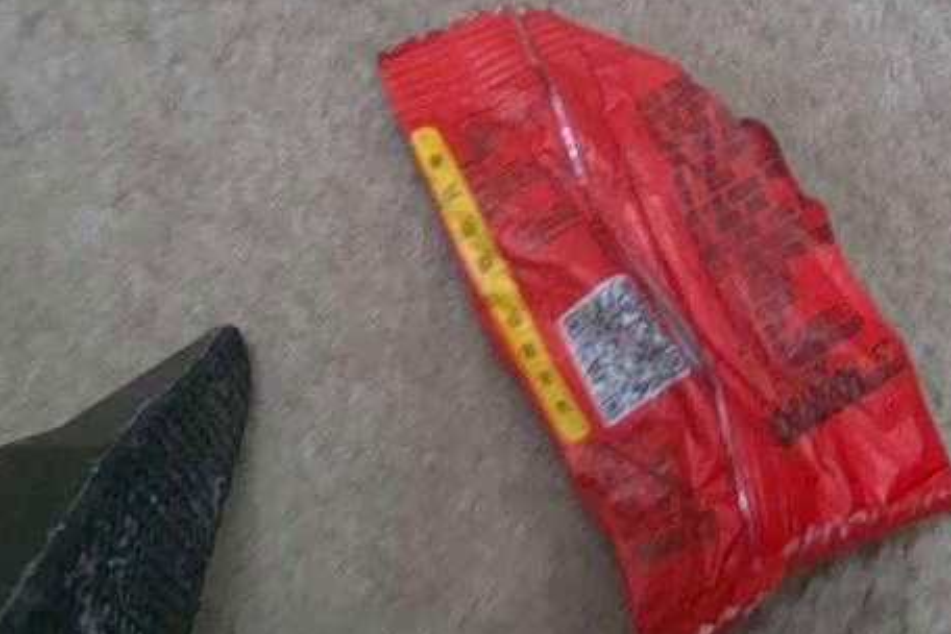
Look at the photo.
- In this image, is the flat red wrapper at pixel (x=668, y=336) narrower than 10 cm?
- Yes
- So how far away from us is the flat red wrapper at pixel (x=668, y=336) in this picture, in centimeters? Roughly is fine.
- 14 cm
